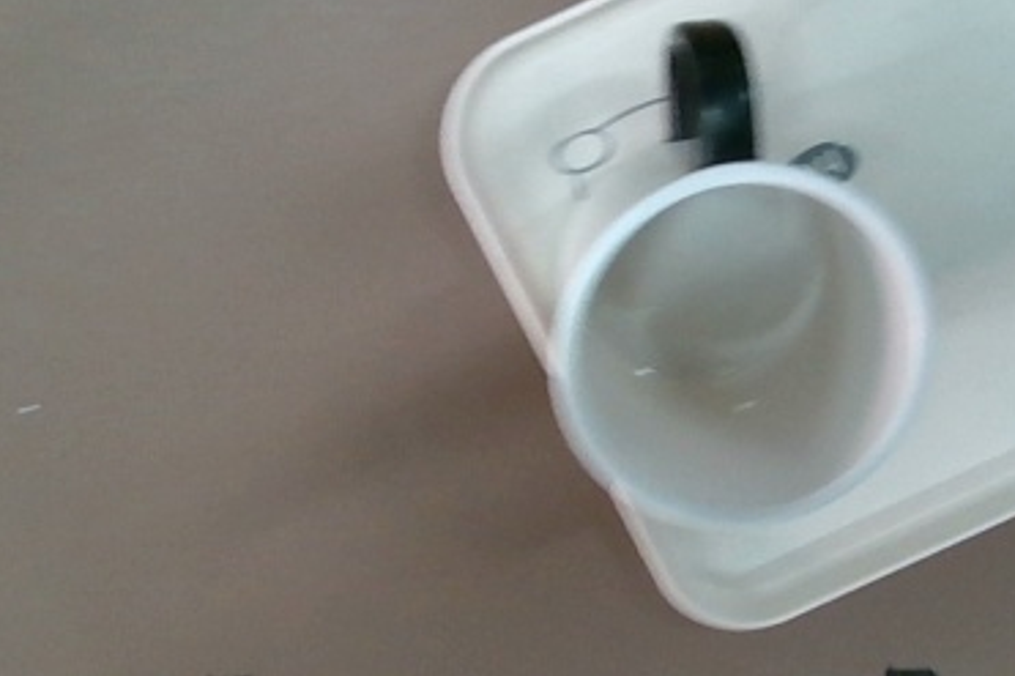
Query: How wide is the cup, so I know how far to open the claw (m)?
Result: 0.095
